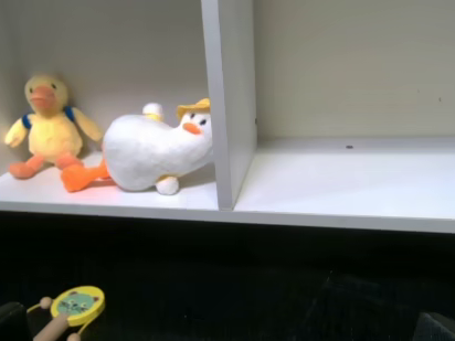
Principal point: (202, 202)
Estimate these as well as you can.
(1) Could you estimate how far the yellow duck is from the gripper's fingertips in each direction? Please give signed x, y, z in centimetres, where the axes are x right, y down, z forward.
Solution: (-18.2, -10.4, 34.9)
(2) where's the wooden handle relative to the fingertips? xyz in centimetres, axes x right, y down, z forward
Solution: (-12.7, 7.8, 21.6)
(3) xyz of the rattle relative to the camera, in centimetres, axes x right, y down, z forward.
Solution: (-11.8, 9.9, 33.7)
